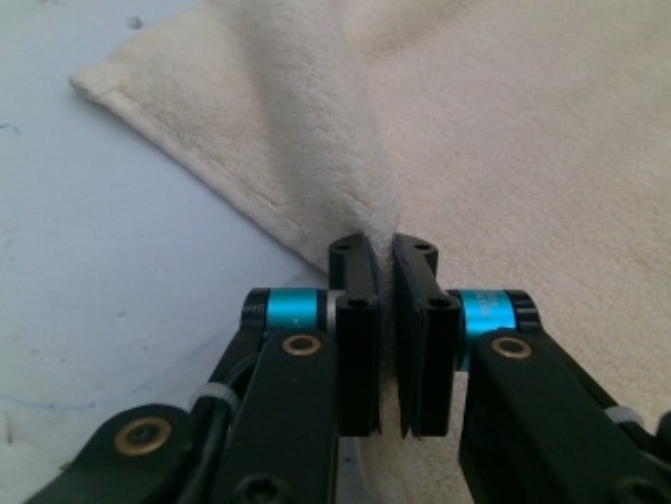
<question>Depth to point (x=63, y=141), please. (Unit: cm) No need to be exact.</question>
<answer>13cm</answer>
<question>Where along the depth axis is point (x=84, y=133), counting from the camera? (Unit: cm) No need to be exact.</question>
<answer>13cm</answer>
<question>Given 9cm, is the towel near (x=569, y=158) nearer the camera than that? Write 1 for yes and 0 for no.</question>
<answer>0</answer>
